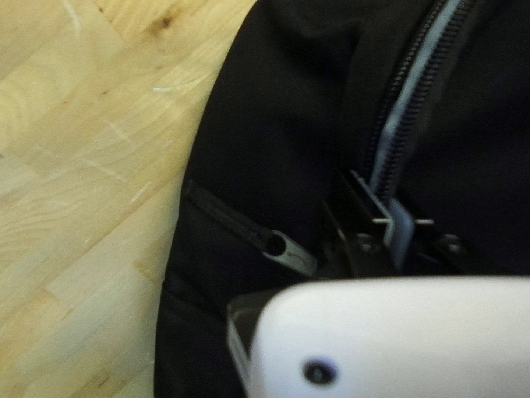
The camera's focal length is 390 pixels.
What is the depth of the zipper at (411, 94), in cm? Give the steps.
Real size ≈ 1.3 cm
Edges: (389, 84), (425, 100)
Apparent size = √((425 - 389)² + (100 - 84)²) = 39 px
Depth = focal length · real size / apparent size = 390 · 1.3 / 39 = 13.0 cm
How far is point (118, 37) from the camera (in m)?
0.23
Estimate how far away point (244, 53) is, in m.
0.22
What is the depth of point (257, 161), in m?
0.22
